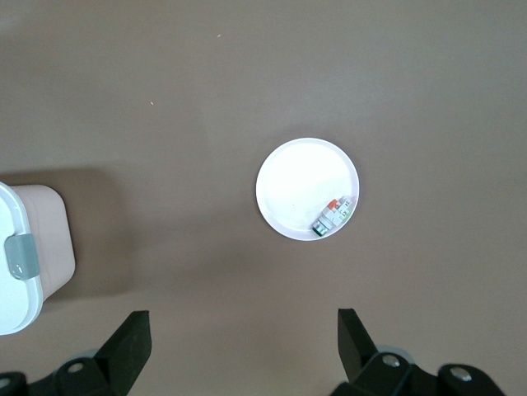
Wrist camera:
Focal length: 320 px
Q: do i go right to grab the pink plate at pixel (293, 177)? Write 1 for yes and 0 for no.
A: 1
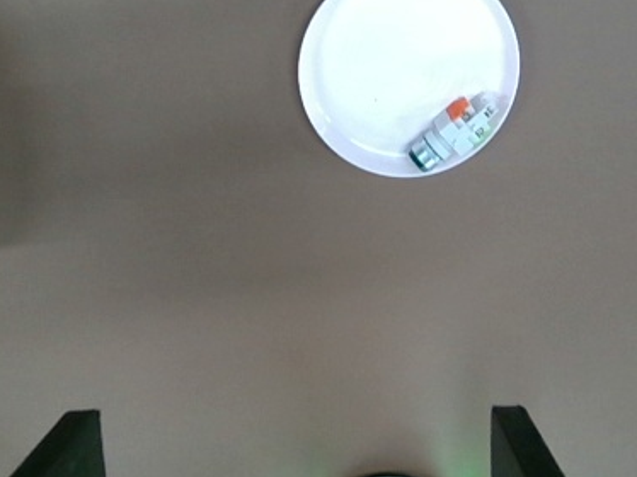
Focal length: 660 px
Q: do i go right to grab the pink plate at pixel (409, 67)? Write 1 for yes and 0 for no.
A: 1
